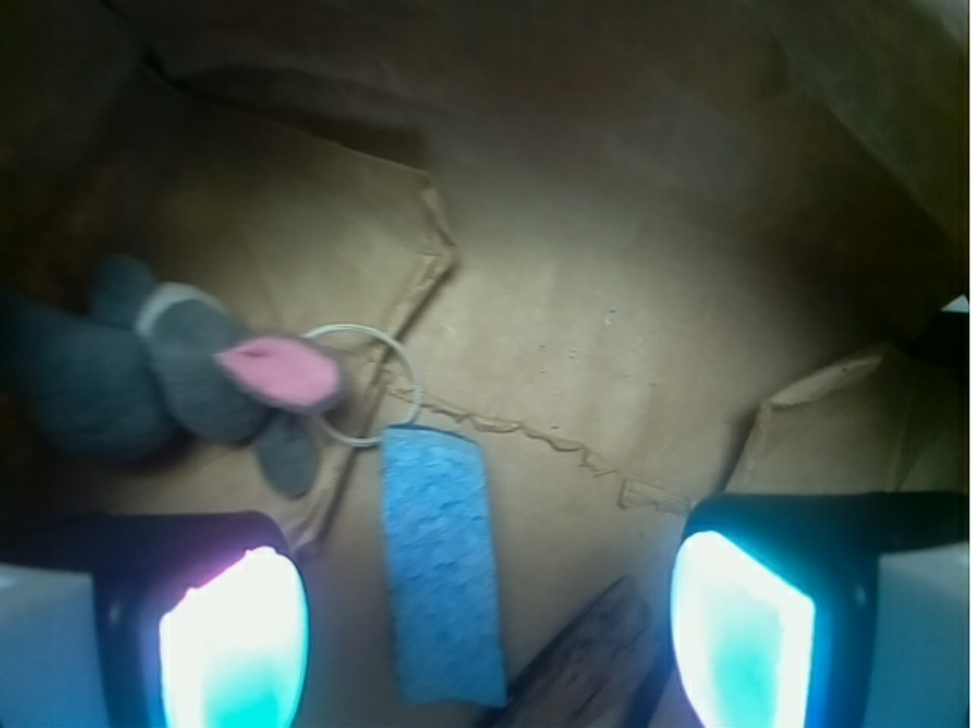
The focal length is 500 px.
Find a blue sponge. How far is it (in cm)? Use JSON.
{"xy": [442, 566], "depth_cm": 11.6}
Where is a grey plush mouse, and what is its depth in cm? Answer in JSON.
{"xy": [169, 372], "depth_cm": 10.7}
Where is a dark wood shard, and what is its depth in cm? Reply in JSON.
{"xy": [584, 668], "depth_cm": 12.7}
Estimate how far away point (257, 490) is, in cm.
13.3
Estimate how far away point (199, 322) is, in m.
0.11
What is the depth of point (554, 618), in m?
0.13
